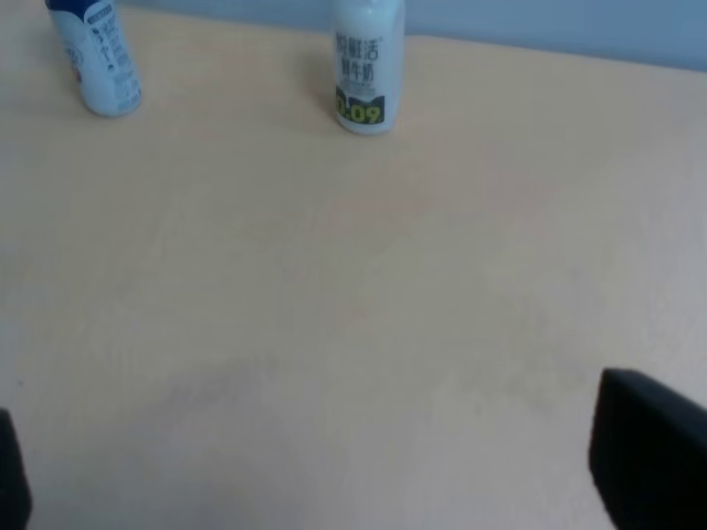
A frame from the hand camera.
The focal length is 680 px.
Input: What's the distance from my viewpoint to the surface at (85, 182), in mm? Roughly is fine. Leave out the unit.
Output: 544
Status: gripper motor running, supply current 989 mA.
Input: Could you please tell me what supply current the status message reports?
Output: 989 mA
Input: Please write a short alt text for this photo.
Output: Two containers with printed labels stand near the far edge of a mostly empty table.
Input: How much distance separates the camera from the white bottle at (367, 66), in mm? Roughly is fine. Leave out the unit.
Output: 517
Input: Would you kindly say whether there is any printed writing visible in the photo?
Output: Yes, there is printed writing visible.
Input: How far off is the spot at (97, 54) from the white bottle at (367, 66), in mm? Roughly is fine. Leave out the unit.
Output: 214
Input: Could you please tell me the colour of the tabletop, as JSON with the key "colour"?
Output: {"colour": "beige"}
